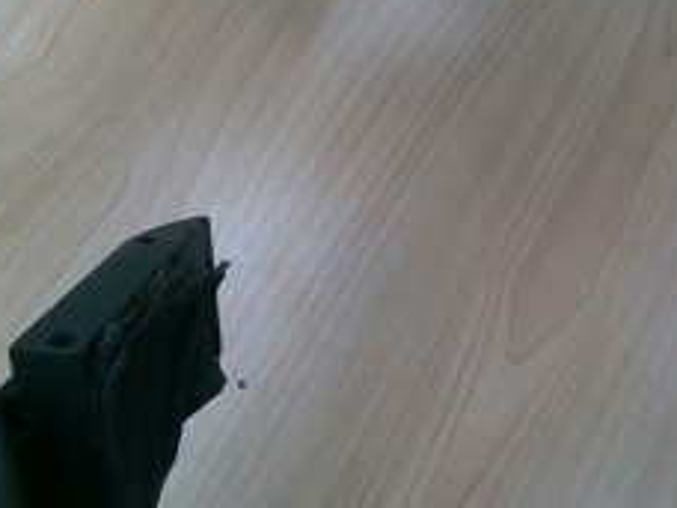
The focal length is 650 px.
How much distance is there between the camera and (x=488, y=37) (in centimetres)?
22.1

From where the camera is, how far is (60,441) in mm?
69

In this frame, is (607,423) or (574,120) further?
(574,120)

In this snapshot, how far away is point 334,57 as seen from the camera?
21.7 cm

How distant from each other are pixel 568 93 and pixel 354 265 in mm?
96

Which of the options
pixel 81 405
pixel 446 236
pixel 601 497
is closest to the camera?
pixel 81 405

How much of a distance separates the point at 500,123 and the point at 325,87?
0.06 meters

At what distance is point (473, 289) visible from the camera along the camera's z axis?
0.19 metres

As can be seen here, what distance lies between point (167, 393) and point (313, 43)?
163mm

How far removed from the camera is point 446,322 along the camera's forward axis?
0.19 metres

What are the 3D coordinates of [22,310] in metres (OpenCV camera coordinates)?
(-0.089, 0.016, 0.191)

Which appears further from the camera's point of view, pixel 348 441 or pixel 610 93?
pixel 610 93

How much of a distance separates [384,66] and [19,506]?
18.6 cm

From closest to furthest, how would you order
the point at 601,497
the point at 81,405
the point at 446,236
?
the point at 81,405, the point at 601,497, the point at 446,236

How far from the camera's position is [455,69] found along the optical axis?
0.22 m

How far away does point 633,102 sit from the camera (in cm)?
21.3

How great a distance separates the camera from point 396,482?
176 mm

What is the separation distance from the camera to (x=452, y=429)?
180 millimetres

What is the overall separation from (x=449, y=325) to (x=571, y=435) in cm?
4.7

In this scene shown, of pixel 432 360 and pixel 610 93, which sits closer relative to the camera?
pixel 432 360

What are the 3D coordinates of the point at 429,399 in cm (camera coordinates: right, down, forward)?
(2.6, 4.1, 18.3)

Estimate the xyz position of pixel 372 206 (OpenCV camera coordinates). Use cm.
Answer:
(1.1, -1.5, 20.1)

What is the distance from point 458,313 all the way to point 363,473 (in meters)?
0.05
